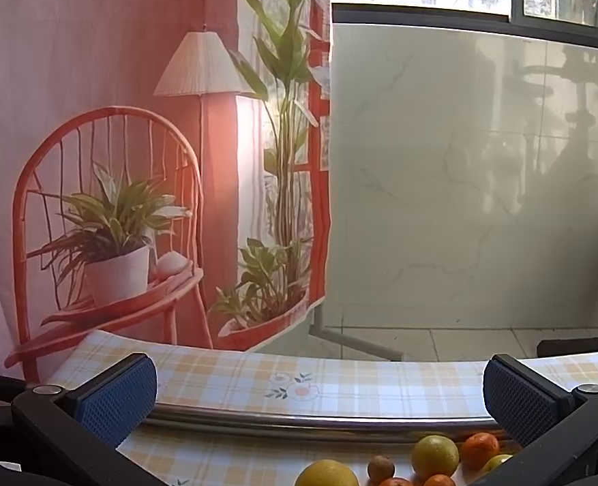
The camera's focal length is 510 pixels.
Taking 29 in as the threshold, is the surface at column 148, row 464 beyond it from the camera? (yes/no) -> No
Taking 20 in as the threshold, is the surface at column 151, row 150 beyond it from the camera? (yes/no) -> Yes
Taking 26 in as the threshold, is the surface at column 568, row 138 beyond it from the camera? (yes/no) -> Yes
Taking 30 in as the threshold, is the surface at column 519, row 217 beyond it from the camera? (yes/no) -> Yes
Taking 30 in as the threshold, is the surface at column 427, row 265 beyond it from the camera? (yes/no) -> Yes
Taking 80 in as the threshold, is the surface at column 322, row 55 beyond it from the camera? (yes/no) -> No
